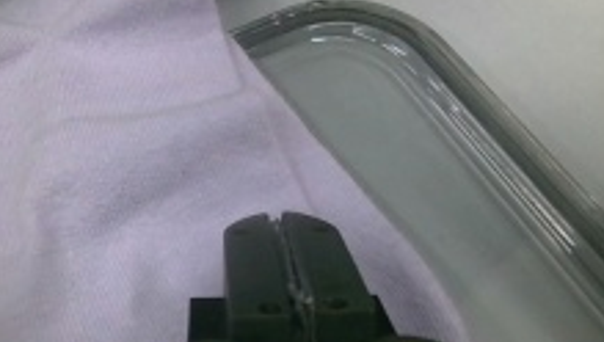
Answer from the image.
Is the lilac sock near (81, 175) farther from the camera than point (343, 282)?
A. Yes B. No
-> A. Yes
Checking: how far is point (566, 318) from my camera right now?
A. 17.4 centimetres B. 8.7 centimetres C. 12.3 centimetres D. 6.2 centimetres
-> C. 12.3 centimetres
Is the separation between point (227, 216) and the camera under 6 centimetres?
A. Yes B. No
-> B. No
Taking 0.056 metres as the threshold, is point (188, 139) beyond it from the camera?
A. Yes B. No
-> A. Yes
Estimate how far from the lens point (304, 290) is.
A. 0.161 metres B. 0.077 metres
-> B. 0.077 metres
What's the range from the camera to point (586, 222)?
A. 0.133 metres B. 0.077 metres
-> A. 0.133 metres
